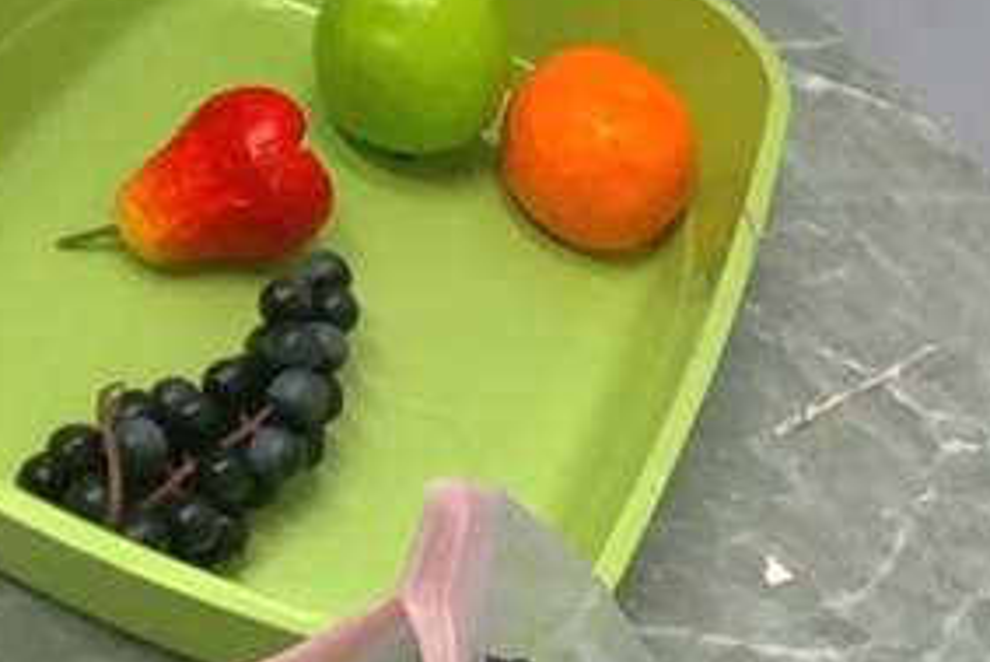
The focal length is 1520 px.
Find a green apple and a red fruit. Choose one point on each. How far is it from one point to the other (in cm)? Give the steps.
Green apple: at (411, 33), depth ≈ 56.7 cm
Red fruit: at (225, 204), depth ≈ 52.8 cm
Gap across the image ≈ 9.4 cm
Depth gap = 56.7 - 52.8 = 3.9 cm
Total distance = √(gap across the image² + depth gap²) = √(9.4² + 3.9²) = 10.2 cm
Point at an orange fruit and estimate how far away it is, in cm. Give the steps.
Pixel: (596, 138)
Edge pixels: (527, 77), (673, 224)
Apparent size = √((673 - 527)² + (224 - 77)²) = 207 px
Physical size ≈ 8.1 cm
Distance from the camera = focal length · physical size / apparent size = 1520 · 8.1 / 207 = 59.5 cm
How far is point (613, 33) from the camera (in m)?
0.63
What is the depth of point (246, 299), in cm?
55.2
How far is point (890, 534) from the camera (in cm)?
58.5
